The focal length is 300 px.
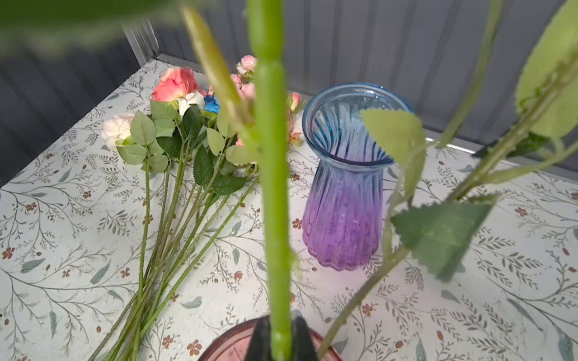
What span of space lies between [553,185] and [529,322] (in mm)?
219

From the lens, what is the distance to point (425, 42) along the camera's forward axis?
0.469 meters

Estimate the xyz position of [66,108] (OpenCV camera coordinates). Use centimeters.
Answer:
(-48.2, -14.8, 64.0)

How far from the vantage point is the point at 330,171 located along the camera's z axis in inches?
11.67

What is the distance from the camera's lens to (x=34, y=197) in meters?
0.509

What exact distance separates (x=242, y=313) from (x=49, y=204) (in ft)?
1.229

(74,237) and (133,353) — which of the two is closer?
(133,353)

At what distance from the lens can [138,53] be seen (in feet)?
2.467

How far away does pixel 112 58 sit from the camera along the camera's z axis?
70.1 cm

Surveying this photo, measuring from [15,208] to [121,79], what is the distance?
0.375 meters

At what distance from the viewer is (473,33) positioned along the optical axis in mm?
431

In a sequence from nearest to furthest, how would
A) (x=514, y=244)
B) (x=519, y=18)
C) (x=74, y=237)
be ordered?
(x=519, y=18), (x=514, y=244), (x=74, y=237)

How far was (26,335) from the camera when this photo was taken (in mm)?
393

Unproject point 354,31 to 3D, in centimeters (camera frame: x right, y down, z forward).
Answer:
(11.0, -23.9, 50.6)

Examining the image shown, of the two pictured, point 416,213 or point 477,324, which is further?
point 477,324

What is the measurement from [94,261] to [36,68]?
1.282ft

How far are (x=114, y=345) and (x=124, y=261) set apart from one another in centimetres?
10.7

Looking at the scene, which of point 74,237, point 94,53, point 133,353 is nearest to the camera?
point 133,353

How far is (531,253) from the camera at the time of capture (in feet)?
1.392

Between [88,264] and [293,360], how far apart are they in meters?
0.472

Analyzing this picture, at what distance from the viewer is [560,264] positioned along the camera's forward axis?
41.5 cm

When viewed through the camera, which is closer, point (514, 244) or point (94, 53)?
point (514, 244)

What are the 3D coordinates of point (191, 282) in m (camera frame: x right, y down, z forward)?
(-0.134, 0.129, 0.421)
